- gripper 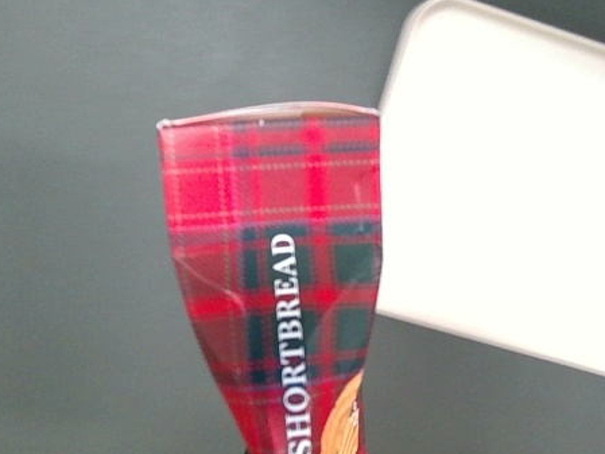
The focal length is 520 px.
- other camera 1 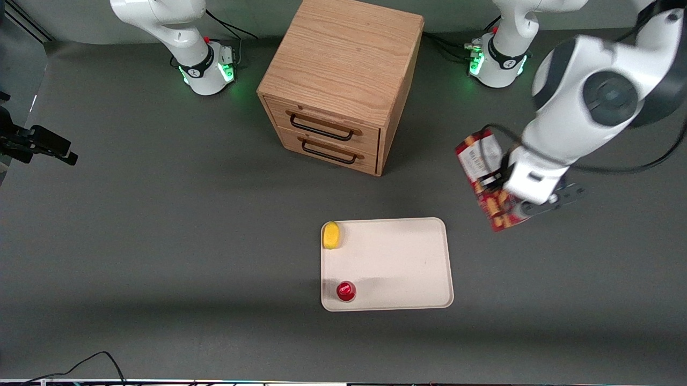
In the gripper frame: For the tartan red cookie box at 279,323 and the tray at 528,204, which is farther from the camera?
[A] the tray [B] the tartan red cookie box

A

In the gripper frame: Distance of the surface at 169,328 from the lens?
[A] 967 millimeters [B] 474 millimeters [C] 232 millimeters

B

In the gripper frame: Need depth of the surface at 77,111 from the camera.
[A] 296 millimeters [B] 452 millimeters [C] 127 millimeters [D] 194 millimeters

B

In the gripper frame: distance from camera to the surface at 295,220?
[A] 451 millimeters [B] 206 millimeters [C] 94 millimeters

C

